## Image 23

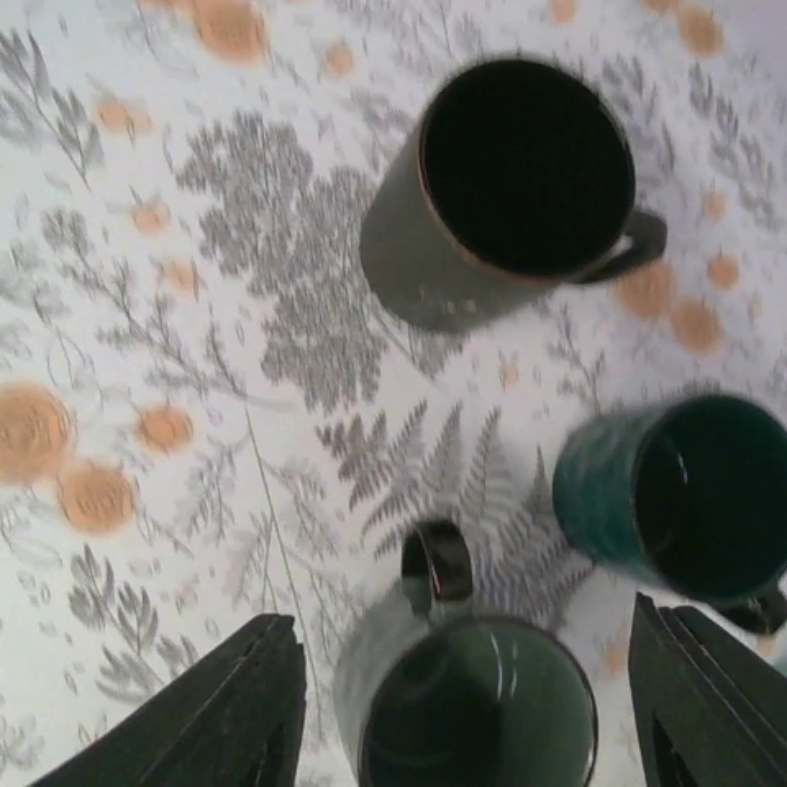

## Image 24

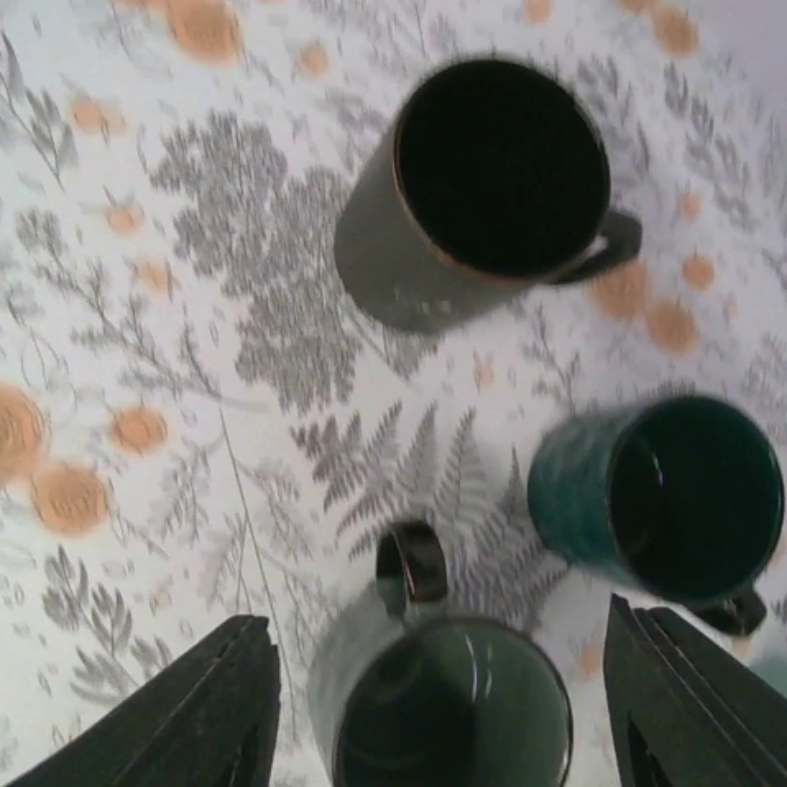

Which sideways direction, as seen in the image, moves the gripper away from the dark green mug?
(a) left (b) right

a

